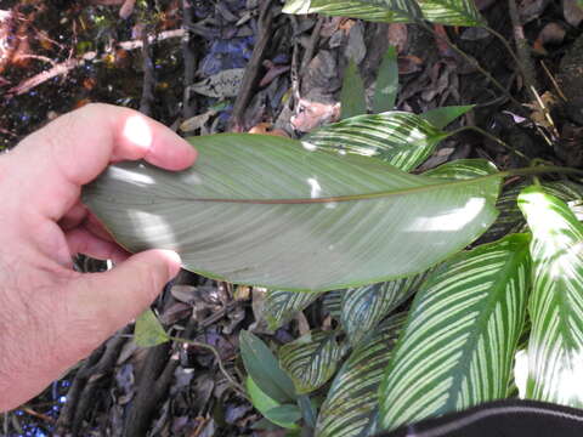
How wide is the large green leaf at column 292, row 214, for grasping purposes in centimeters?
6.5
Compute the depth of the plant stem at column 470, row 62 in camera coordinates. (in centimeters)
53.4
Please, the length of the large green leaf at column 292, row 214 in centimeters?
18.2
